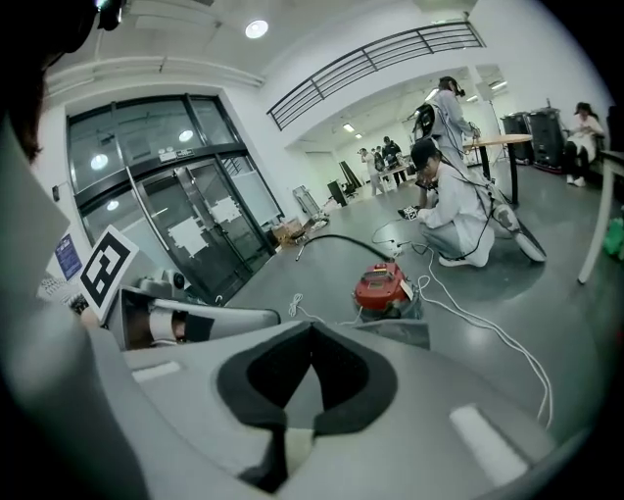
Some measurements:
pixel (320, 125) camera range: 3.32 meters.
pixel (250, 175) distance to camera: 3.13 meters.
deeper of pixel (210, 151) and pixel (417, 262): Pixel (210, 151).
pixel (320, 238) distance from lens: 2.71 meters.
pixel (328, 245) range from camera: 2.29 meters.
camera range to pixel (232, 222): 2.60 meters.
